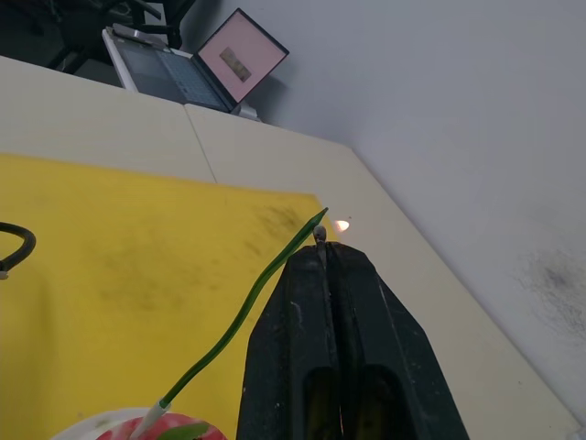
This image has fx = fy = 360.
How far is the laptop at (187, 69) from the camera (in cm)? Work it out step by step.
True size: about 38.2 cm
Edges: (134, 81), (286, 49)
Size in the image = sqrt((286 - 134)^2 + (81 - 49)^2) = 155 px
Depth = focal length * true size / size in the image = 360 * 38.2 / 155 = 88.7 cm
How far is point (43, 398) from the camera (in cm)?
19.1
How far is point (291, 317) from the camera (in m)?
0.066
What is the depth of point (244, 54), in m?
0.976
